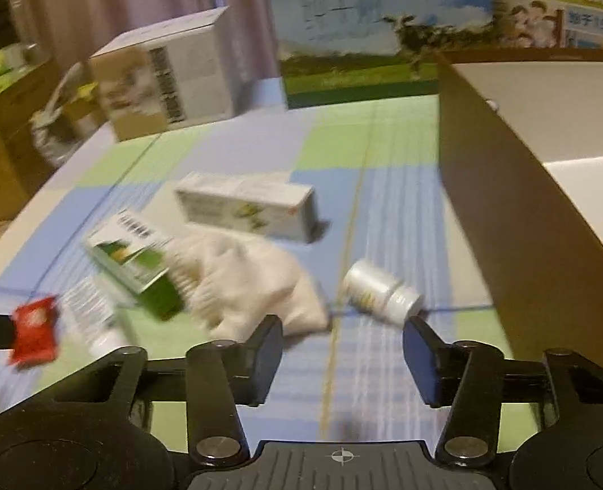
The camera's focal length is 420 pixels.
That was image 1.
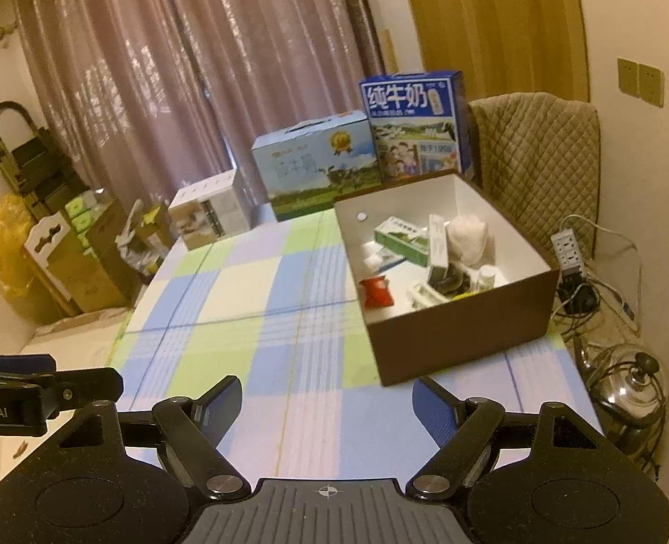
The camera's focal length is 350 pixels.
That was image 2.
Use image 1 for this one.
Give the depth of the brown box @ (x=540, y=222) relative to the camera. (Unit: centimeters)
16.1
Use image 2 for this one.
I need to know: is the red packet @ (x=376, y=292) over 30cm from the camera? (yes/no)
yes
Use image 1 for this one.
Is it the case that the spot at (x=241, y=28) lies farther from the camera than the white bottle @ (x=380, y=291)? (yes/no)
yes
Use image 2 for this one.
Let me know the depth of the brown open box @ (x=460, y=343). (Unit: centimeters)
40.2
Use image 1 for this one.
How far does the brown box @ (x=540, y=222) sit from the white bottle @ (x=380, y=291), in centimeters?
11.2
